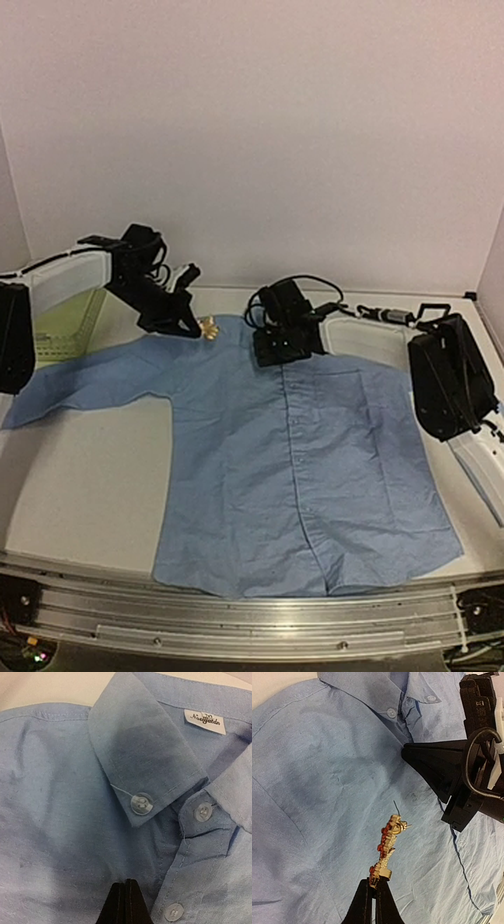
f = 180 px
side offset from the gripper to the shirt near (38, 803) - 53 mm left.
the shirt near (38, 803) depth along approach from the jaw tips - 33 mm.
